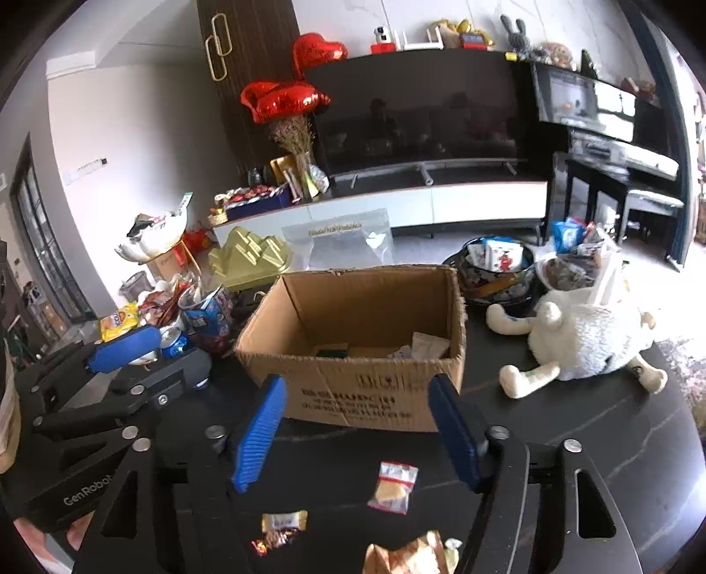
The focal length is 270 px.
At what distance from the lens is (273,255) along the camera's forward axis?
508 mm

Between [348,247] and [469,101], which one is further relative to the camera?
[469,101]

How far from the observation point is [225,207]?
1.411 metres

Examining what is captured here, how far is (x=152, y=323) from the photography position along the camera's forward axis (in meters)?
0.447

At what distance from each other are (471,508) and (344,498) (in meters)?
0.146

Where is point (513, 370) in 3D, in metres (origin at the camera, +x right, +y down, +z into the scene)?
(0.201, 0.085, 0.300)

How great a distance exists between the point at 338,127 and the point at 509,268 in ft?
4.427

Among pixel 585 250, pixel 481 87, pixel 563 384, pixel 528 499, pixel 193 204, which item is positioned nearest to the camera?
pixel 528 499

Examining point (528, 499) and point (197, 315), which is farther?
point (197, 315)

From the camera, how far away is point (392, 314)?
0.376m

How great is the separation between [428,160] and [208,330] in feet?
4.874

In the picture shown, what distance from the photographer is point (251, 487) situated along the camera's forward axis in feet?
0.911

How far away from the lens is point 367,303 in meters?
0.375

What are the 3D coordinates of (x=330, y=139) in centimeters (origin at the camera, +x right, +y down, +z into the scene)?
(-15.5, -95.2, 136.5)

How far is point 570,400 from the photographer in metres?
0.273

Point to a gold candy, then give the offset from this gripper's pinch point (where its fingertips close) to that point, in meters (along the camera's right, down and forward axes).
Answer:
(283,523), offset (-0.086, 0.215, 0.098)

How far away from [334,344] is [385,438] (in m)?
0.180

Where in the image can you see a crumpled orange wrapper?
(406, 554)

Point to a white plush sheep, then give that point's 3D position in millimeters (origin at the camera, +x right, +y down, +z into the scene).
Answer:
(587, 340), at (296, 47, 254)

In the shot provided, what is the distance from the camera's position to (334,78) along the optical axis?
111.1 cm
